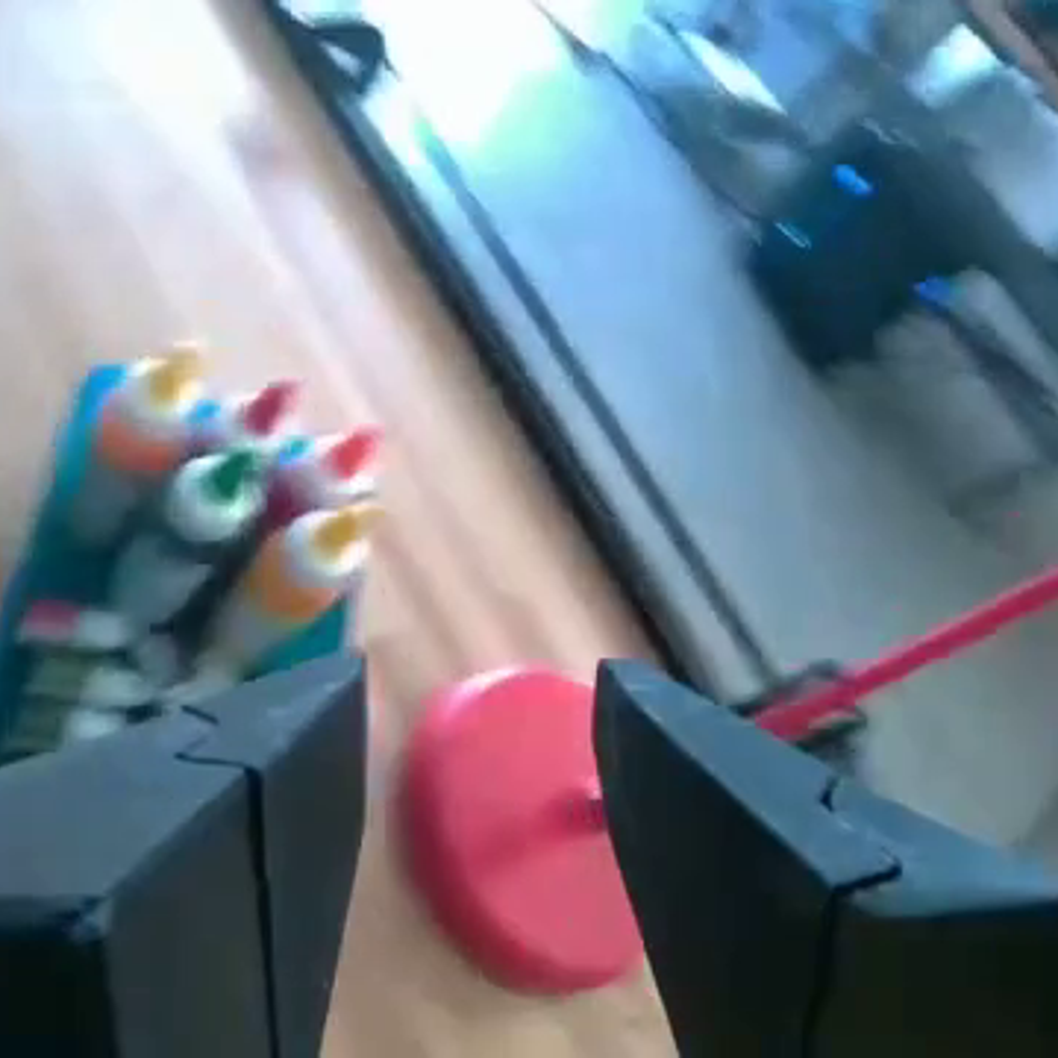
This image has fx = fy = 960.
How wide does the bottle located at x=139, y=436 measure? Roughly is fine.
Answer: approx. 0.03m
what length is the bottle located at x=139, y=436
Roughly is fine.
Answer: approx. 0.08m
